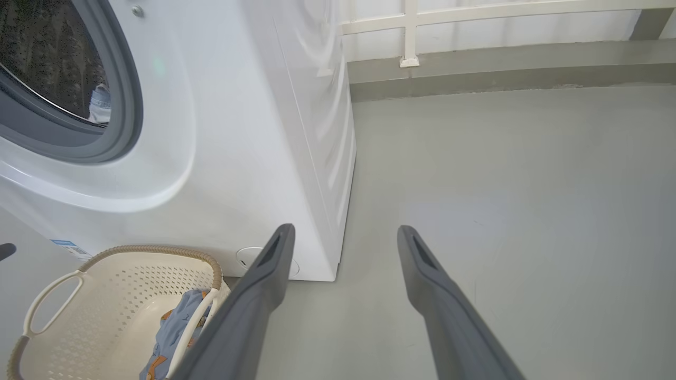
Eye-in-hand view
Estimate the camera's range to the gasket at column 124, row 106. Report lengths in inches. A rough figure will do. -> I'd estimate 11 inches.
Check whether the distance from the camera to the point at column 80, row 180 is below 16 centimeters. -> no
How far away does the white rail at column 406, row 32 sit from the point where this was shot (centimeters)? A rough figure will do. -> It's about 87 centimeters away.
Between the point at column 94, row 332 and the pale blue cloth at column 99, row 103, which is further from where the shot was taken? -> I think the point at column 94, row 332.
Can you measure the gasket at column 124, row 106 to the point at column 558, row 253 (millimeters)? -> Looks like 666 millimeters.
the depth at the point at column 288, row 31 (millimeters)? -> 245 millimeters.
